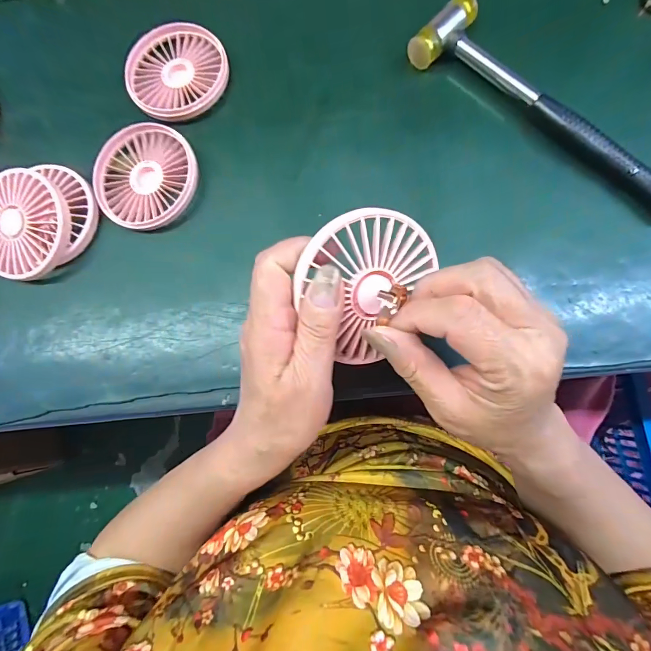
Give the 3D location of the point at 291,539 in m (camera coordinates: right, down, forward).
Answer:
(-0.019, 0.121, 0.200)

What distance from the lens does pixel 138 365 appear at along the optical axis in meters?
0.292

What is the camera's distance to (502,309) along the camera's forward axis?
16.5 centimetres

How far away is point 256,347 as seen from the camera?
0.590 ft

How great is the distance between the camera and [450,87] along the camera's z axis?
0.304m

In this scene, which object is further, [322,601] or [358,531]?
[358,531]

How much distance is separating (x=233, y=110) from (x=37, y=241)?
199 millimetres

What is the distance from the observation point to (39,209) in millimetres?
300

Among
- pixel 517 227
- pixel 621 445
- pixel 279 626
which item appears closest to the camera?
pixel 279 626

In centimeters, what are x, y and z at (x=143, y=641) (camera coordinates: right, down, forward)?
(-8.6, 14.9, 16.6)

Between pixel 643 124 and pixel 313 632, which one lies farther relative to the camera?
pixel 643 124

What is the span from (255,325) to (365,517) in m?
0.133

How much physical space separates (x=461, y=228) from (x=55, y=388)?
36.0 centimetres

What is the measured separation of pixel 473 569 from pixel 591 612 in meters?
0.057

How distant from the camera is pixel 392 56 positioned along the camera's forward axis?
1.022 feet

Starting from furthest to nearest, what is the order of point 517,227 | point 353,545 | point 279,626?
1. point 517,227
2. point 353,545
3. point 279,626

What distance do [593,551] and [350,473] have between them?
16.6 cm

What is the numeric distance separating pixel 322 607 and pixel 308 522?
4.6 cm

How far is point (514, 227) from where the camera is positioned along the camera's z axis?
0.288 m

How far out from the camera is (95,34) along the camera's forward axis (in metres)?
0.351

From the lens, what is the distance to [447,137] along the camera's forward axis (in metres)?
0.304

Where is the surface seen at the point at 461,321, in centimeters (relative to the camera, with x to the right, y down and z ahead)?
(5.9, -0.2, 15.7)
